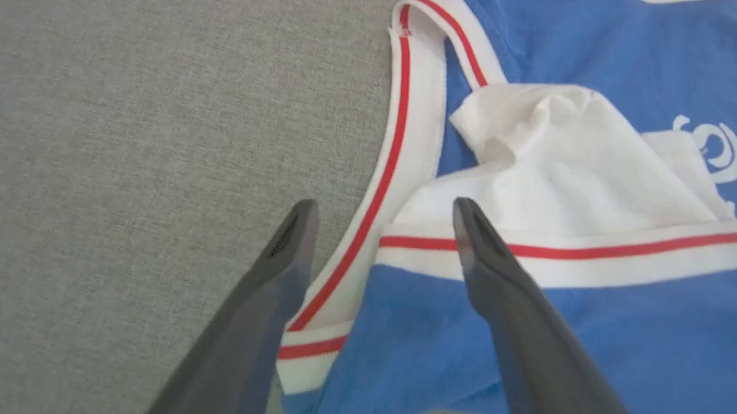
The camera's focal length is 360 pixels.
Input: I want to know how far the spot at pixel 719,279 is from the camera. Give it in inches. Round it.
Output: 6 inches
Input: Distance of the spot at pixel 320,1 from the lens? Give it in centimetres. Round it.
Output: 18 centimetres
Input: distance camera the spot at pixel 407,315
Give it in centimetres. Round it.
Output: 13 centimetres
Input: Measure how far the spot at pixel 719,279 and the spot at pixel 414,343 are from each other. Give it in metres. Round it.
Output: 0.14 metres
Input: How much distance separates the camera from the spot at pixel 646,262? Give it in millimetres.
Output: 148 millimetres
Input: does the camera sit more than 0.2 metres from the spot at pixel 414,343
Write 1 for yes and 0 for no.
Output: 0
